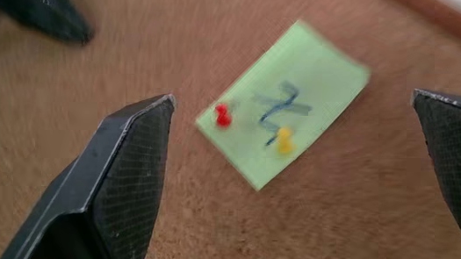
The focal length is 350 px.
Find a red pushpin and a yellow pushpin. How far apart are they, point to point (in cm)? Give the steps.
Red pushpin: pixel (224, 120), depth ≈ 17.2 cm
Yellow pushpin: pixel (286, 145), depth ≈ 16.1 cm
Offset across the image ≈ 3.2 cm
Depth offset = 17.2 - 16.1 = 1.1 cm
Distance = sqrt(offset across the image^2 + depth offset^2) = sqrt(3.2^2 + 1.1^2) = 3.4 cm
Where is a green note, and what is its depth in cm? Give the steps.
Pixel: (304, 61)
Edge pixels: (227, 157), (337, 50)
Size in the image = sqrt((337 - 227)^2 + (157 - 50)^2) = 153 px
Physical size ≈ 8.0 cm
Depth = focal length * physical size / size in the image = 350 * 8.0 / 153 = 18.3 cm
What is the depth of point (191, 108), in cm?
18.2
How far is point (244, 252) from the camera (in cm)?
14.0
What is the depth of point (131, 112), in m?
0.08
